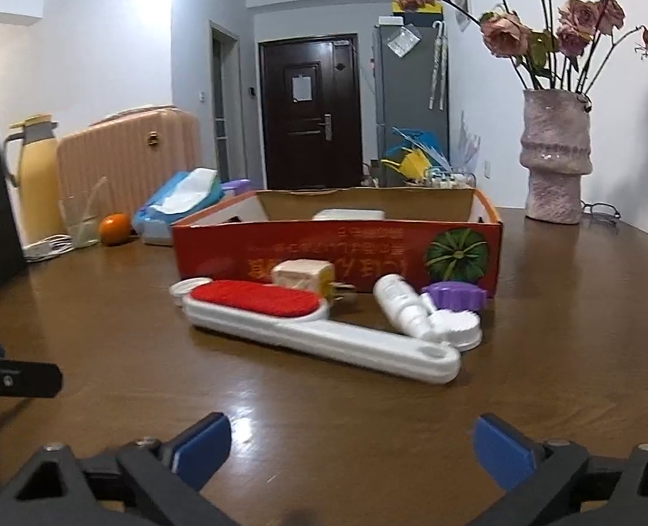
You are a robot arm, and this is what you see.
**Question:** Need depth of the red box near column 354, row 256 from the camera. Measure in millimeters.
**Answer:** Close to 382 millimeters.

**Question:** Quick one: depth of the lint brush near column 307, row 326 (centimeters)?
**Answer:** I'd estimate 28.4 centimeters.

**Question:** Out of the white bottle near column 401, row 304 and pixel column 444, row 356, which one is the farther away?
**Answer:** It would be the white bottle near column 401, row 304.

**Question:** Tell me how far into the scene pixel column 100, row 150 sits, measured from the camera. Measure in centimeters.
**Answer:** It's roughly 73.3 centimeters from the lens.

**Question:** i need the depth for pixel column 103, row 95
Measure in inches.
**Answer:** Depth: 108.6 inches.

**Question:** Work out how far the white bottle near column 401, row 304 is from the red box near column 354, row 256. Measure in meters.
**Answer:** The distance is about 0.092 meters.

